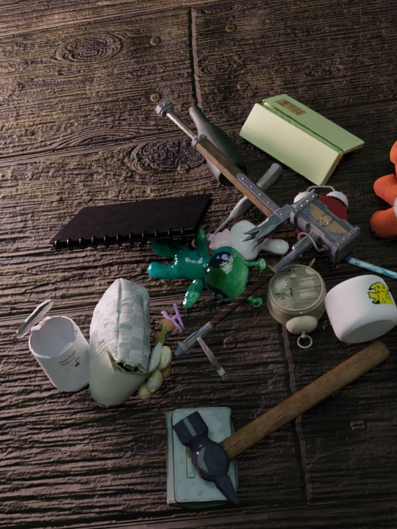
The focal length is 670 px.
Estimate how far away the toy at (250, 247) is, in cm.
108.0
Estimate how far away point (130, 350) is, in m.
0.929
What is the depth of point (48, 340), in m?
0.935
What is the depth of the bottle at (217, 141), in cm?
117.8
